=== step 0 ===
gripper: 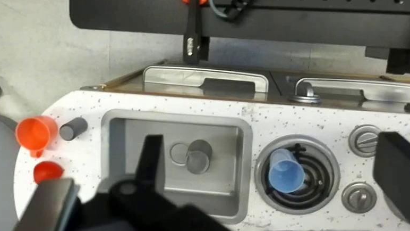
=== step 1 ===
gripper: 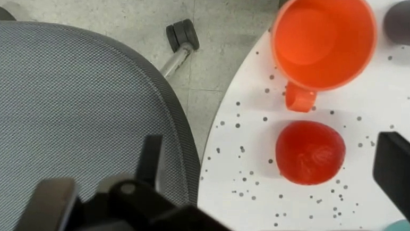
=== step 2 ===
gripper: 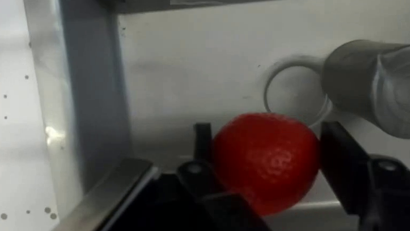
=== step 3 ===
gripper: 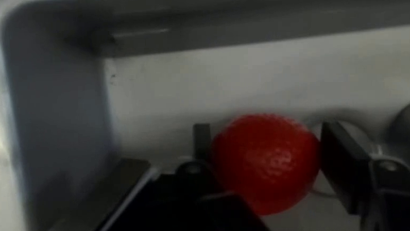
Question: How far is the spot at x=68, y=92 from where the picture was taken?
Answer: 15.8 centimetres

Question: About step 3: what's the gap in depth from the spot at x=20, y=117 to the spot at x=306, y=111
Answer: 5.2 centimetres

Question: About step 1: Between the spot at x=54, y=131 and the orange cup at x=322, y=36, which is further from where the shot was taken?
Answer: The spot at x=54, y=131

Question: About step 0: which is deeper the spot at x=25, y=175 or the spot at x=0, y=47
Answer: The spot at x=0, y=47

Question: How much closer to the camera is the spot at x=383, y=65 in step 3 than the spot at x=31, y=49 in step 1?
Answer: 18.5 centimetres

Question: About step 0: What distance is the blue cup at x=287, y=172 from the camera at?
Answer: 56.5 centimetres

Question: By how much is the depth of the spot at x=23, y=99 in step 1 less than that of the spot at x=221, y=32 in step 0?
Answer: 11.6 centimetres

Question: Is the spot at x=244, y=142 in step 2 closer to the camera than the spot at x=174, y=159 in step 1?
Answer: Yes

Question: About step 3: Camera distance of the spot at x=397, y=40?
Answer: 16.7 centimetres

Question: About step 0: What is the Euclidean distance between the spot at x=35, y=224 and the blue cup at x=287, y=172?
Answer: 49.7 centimetres

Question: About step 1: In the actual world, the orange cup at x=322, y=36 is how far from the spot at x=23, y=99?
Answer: 27.0 centimetres

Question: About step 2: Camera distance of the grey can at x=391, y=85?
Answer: 16.1 centimetres

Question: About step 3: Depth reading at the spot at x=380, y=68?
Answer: 17.0 centimetres

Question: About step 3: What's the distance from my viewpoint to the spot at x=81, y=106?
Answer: 16.7 centimetres

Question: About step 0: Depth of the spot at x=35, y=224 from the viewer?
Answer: 9.8 centimetres

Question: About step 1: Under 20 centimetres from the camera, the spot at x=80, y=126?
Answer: No

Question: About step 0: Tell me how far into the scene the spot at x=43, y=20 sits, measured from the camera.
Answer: 117.4 centimetres

